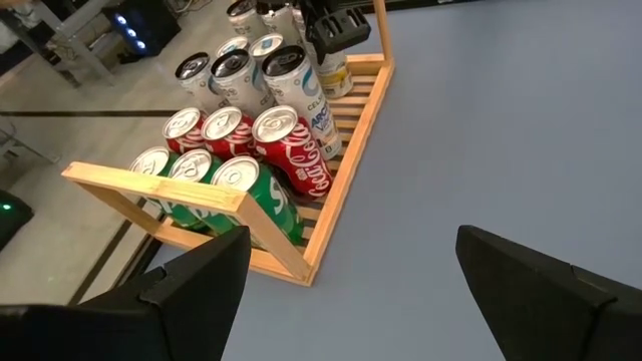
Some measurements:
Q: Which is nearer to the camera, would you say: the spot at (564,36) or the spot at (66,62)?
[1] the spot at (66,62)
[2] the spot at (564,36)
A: [2] the spot at (564,36)
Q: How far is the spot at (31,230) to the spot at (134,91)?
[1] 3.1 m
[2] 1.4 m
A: [2] 1.4 m
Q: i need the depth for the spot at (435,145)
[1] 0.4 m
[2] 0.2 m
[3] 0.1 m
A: [1] 0.4 m
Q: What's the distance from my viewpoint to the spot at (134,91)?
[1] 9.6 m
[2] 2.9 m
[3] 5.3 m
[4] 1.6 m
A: [2] 2.9 m
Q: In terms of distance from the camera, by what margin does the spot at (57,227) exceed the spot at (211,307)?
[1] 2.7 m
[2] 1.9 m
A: [2] 1.9 m
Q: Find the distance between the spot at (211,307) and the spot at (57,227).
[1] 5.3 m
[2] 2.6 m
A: [2] 2.6 m
